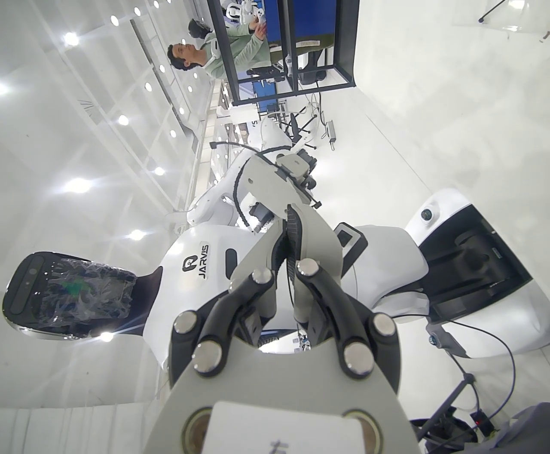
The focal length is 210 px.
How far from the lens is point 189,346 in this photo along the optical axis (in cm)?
6.3

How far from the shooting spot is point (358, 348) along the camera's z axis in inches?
2.28

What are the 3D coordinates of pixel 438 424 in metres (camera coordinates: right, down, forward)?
(0.822, 1.101, 0.949)

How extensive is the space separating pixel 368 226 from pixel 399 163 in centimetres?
120.3

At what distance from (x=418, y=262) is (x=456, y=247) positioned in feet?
1.527

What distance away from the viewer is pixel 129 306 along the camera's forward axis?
1.303 ft

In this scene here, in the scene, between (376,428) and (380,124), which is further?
(380,124)

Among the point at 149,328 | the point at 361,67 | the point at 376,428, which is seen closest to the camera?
the point at 376,428

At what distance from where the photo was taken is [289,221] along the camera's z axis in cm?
11.8

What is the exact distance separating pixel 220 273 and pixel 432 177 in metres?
1.336

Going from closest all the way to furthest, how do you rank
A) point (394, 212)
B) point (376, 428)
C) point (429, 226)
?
point (376, 428) < point (429, 226) < point (394, 212)

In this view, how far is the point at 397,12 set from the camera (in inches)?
14.28

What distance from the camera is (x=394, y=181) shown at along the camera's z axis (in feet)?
5.218

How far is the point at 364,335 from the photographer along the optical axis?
6.3 cm

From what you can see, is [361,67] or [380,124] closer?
[361,67]

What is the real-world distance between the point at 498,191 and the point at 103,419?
4.757 m

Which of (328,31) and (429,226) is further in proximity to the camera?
(328,31)

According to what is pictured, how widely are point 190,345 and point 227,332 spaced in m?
0.013

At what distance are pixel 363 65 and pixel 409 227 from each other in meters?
0.730

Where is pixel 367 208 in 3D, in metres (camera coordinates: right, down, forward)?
(0.888, -0.064, 2.085)

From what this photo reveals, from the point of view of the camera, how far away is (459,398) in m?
1.139

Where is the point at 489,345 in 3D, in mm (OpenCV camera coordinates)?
(699, 440, 629)

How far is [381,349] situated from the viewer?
0.062m
